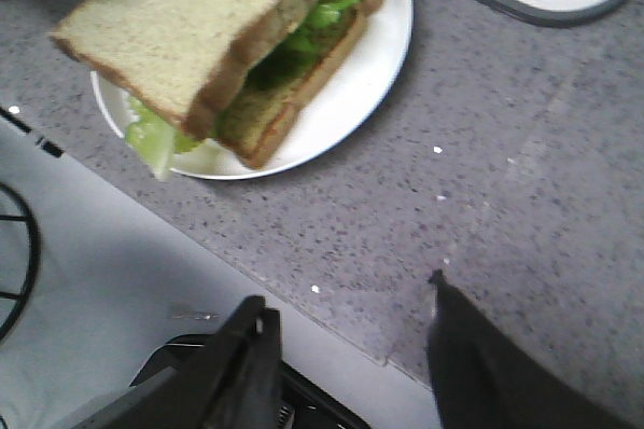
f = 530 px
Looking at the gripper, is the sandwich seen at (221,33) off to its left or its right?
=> left
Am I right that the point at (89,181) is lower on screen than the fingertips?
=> no
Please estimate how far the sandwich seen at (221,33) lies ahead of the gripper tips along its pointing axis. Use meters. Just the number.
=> 0.149
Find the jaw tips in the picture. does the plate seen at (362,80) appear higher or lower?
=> higher
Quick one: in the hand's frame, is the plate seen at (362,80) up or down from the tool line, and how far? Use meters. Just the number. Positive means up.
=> 0.022
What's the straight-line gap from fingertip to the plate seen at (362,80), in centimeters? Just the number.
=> 20.0
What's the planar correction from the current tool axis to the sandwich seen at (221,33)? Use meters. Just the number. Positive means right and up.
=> (-0.058, 0.051)
